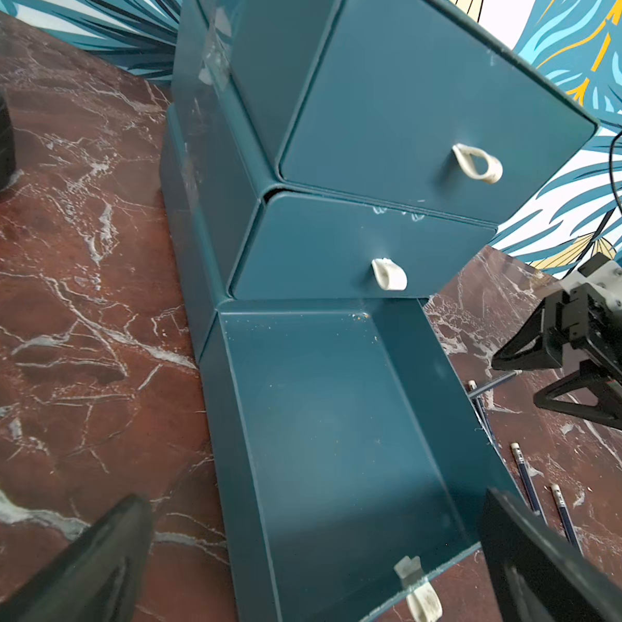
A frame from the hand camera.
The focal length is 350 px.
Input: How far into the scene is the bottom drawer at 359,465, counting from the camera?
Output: 25.9 cm.
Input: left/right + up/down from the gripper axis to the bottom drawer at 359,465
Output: Right 3.3 cm, then down 12.6 cm.
